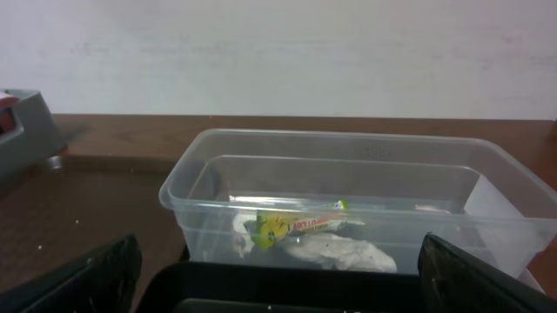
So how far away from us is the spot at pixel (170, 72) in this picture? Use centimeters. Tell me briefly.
The spot at pixel (170, 72) is at a depth of 59cm.
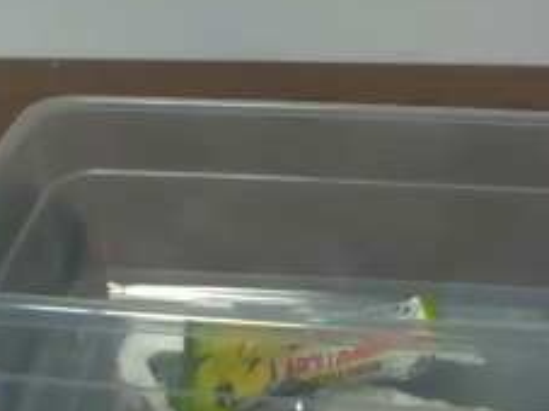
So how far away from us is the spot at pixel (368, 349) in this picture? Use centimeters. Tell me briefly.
The spot at pixel (368, 349) is at a depth of 23cm.
